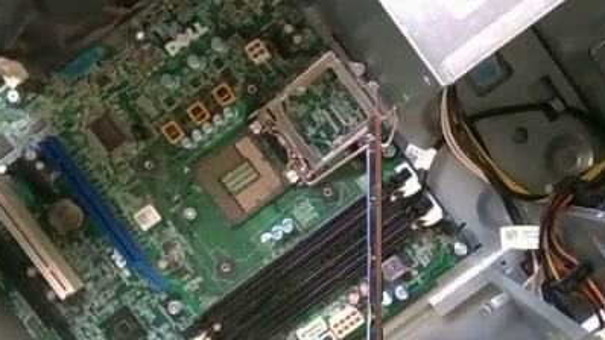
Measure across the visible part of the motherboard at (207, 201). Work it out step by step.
Real span ≈ 24.8 cm
Endpoints: (25, 327), (371, 89)
Span in pixels = √((371 - 25)² + (327 - 89)²) = 420 px
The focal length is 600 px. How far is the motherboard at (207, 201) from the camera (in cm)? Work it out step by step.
Distance = focal length × real span / span in pixels = 600 × 24.8 / 420 = 35.4 cm
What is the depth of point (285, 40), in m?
0.35
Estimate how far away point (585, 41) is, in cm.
30.9
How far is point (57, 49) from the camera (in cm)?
27.9
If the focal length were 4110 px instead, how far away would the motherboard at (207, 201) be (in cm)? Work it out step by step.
Distance = focal length × real span / span in pixels = 4110 × 24.8 / 420 = 242.7 cm
